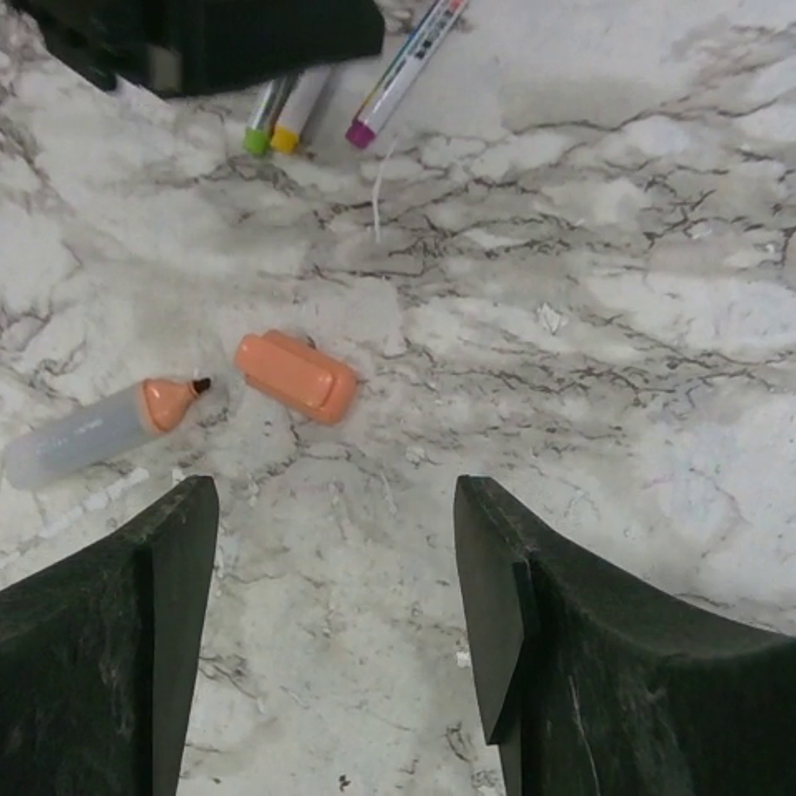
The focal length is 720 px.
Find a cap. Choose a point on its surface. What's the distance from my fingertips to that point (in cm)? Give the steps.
Where the fingertips would meet: at (336, 491), depth: about 14.9 cm
Cap: at (297, 375), depth: about 26.3 cm
Ahead = object depth - fingertip depth = 26.3 - 14.9 = 11.4 cm
Right of the fingertips: about -2.0 cm
Down from the fingertips: about -2.8 cm
Total distance = sqrt(ahead^2 + right^2 + down^2) = sqrt(11.4^2 + (-2.0)^2 + (-2.8)^2) = 11.9 cm
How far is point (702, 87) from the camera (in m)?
0.242
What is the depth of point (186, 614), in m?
0.122
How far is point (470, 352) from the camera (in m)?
0.261
